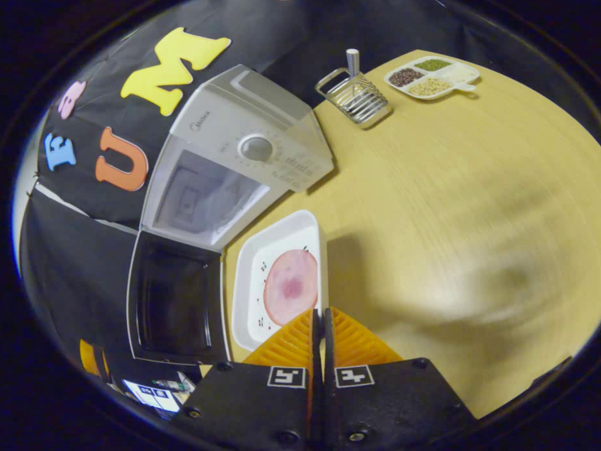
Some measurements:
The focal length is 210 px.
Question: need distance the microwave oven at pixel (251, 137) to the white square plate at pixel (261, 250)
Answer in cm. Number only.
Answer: 16.7

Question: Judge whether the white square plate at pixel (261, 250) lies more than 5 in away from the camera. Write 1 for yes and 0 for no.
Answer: 1

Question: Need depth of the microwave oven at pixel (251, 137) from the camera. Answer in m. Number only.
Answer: 0.223

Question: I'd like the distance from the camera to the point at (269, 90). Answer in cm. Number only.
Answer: 29.5

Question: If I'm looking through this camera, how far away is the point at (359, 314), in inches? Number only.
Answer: 7.9

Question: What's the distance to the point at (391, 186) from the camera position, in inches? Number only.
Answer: 9.2

